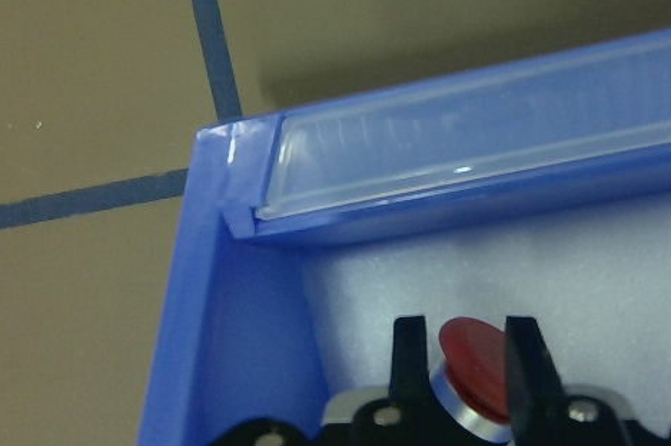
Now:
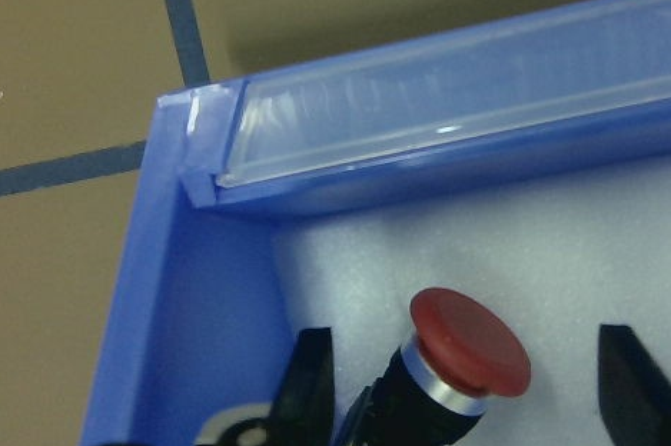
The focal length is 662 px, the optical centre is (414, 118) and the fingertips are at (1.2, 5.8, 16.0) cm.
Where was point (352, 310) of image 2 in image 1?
[380, 338]
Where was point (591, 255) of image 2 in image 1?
[613, 287]
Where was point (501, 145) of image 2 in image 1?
[528, 181]
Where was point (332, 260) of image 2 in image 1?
[361, 289]
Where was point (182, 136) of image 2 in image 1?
[222, 169]
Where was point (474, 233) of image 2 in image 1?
[499, 264]
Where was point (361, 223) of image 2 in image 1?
[389, 254]
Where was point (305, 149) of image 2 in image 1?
[340, 184]
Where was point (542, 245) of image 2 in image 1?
[565, 276]
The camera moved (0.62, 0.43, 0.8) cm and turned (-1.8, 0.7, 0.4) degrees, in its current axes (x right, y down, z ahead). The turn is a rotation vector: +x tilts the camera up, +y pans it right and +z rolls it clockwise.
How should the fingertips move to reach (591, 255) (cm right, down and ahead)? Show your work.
In image 1: (613, 287)
Lens distortion: small
Without the rotation = (613, 287) rotated by (1.8, -0.7, -0.4) degrees = (604, 263)
Parallax in x = 604 − 591 = 13 px
Pixels from centre = 604 − 414 = 190 px
Depth = (focal length × move right − pixels from centre × move ahead) / parallax = (662 × 0.62 − 190 × 0.8) / 13 = (410.44 − 152) / 13 = 258.44 / 13 = 19.9 cm
Right of the camera = (x − centre x) × depth / focal length = (591 − 414) × 19.9 / 662 = 5.3 cm
Down from the camera = (y − centre y) × depth / focal length = (255 − 118) × 19.9 / 662 = 4.1 cm
From the fingertips = (right, down, depth) − fingertips = (5.3, 4.1, 19.9) − (1.2, 5.8, 16.0) = (4.1, -1.7, 3.9) cm
Is that point where the fingertips would close? no
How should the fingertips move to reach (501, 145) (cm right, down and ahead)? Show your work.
In image 1: (528, 181)
Lens distortion: small
Without the rotation = (528, 181) rotated by (1.8, -0.7, -0.4) degrees = (520, 159)
Parallax in x = 520 − 501 = 19 px
Pixels from centre = 520 − 414 = 106 px
Depth = (focal length × move right − pixels from centre × move ahead) / parallax = (662 × 0.62 − 106 × 0.8) / 19 = (410.44 − 84.8) / 19 = 325.64 / 19 = 17.1 cm
Right of the camera = (x − centre x) × depth / focal length = (501 − 414) × 17.1 / 662 = 2.2 cm
Down from the camera = (y − centre y) × depth / focal length = (145 − 118) × 17.1 / 662 = 0.7 cm
From the fingertips = (right, down, depth) − fingertips = (2.2, 0.7, 17.1) − (1.2, 5.8, 16.0) = (1.0, -5.1, 1.1) cm
Is that point where the fingertips would close? no
